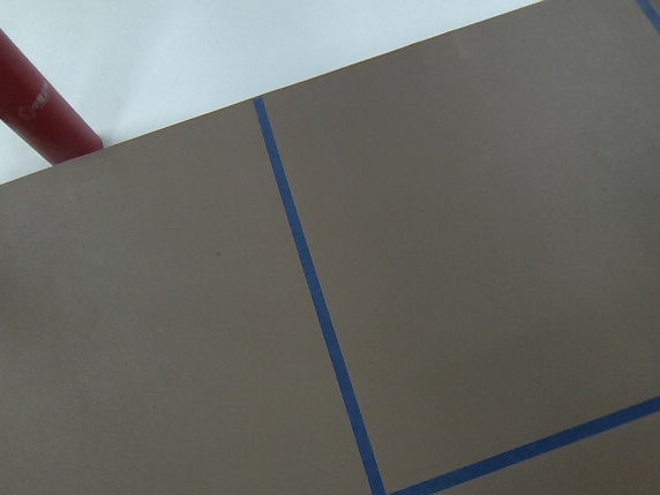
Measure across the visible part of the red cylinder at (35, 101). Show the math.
Actual size ~ 6.3 cm
Edges: (9, 126), (53, 86)
Size in the image = sqrt((53 - 9)**2 + (126 - 86)**2) = 59 px
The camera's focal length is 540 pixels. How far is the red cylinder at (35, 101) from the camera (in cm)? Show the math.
Distance = focal length * actual size / size in the image = 540 * 6.3 / 59 = 57.7 cm
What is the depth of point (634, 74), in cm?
51.1
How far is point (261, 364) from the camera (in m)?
0.448
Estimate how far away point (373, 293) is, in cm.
46.0
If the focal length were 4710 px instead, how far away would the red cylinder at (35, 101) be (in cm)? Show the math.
Distance = focal length * actual size / size in the image = 4710 * 6.3 / 59 = 502.9 cm
